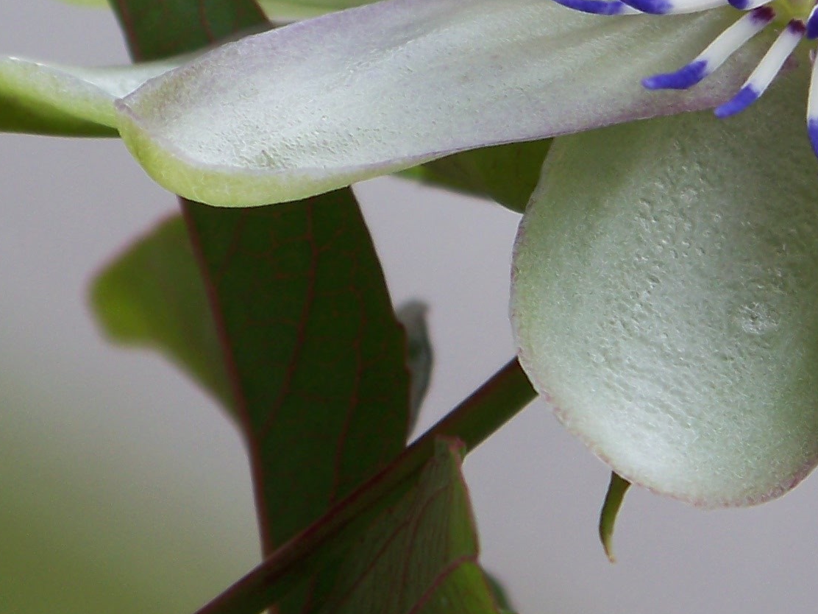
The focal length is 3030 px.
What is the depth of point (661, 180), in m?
0.113
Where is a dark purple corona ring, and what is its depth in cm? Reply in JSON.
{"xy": [811, 12], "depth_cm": 12.4}
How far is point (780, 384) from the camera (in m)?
0.110
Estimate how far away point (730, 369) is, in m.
0.109
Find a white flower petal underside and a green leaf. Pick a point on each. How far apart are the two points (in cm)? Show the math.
White flower petal underside: pixel (407, 91), depth ≈ 11.2 cm
Green leaf: pixel (265, 252), depth ≈ 12.4 cm
Offset in the image plane ≈ 0.9 cm
Depth offset = 12.4 - 11.2 = 1.2 cm
Distance = √(offset in the image plane² + depth offset²) = √(0.9² + 1.2²) = 1.5 cm
